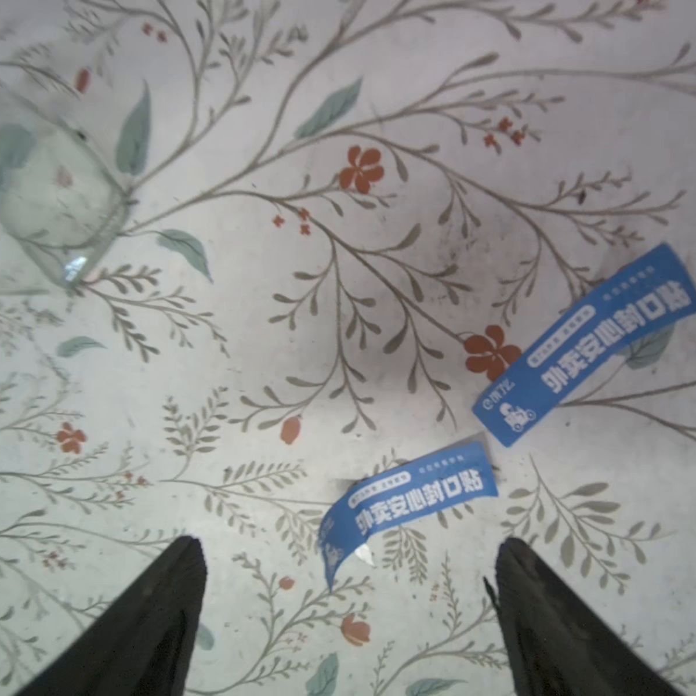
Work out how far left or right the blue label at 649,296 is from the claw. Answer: 9.1 centimeters right
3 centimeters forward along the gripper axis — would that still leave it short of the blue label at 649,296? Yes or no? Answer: Yes
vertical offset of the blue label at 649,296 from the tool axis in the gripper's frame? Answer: 4.6 centimeters up
